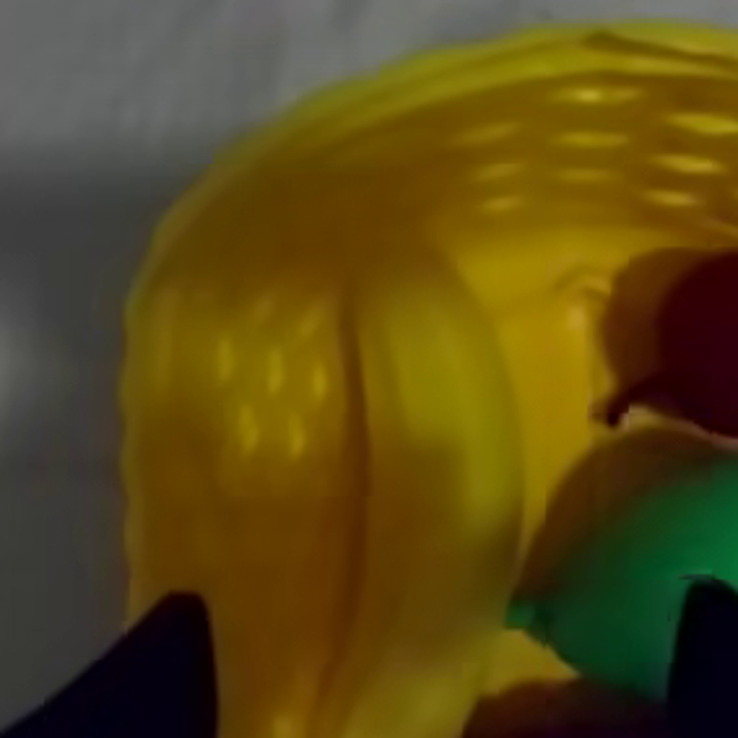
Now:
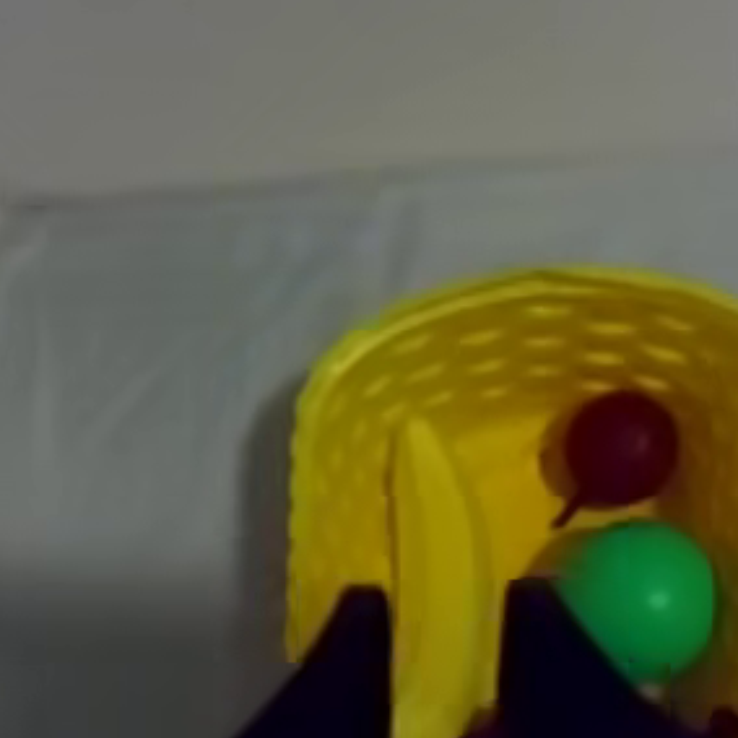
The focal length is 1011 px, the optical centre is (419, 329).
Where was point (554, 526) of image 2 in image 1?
[601, 418]
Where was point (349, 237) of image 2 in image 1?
out of view
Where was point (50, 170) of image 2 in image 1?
out of view
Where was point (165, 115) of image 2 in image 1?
out of view
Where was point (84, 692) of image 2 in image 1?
out of view
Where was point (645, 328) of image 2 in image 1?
out of view
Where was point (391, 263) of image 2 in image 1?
out of view
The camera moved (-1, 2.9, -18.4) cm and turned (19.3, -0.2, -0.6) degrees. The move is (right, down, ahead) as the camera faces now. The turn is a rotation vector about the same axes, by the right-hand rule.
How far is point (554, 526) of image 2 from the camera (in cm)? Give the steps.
Match in image 1: (601, 418)
Lens distortion: small
Without the rotation = (601, 418) rotated by (-19.3, 0.2, 0.6) degrees = (619, 789)
Disparity in y = 789 - 526 = 263 px
Pixels from centre = 789 - 329 = 460 px
Depth = (focal length * move down - pixels from centre * move ahead) / disparity = (1011 * 2.9 - 460 * (-18.4)) / 263 = (2931.9 - (-8464)) / 263 = 11395.9 / 263 = 43.3 cm
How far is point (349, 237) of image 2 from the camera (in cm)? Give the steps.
Match in image 1: out of view, so can't triangulate
Depth: about 53.0 cm
